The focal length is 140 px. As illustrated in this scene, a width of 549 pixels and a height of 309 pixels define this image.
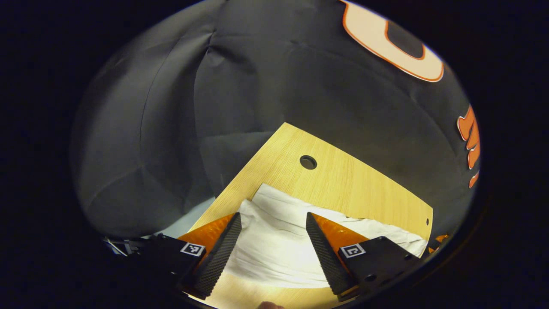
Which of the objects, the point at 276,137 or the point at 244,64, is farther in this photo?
the point at 276,137

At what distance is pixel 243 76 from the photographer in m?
0.348

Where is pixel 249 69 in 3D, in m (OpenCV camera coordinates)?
(-0.075, -0.298, 0.329)

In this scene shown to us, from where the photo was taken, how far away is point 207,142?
49.2 centimetres

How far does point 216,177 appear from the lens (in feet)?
2.098

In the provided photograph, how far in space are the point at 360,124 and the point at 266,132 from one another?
1.196ft

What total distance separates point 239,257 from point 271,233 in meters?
0.092

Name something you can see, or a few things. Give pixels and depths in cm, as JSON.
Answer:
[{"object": "black cloth wall", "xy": [257, 86], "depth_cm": 38.3}, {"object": "light wooden table", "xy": [343, 180], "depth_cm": 41.2}]

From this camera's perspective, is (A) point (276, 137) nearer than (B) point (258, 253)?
No

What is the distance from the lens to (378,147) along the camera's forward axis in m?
0.402

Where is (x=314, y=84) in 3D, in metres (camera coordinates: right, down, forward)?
(0.119, -0.245, 0.341)

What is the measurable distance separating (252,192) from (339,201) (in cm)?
25.4

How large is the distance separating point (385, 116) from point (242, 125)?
0.510m

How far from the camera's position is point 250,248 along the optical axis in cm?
21.4

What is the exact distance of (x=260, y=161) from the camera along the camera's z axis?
0.385 meters

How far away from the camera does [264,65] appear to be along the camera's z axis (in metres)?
0.318

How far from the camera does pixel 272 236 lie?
0.244 metres

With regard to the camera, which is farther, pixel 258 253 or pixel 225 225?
pixel 258 253
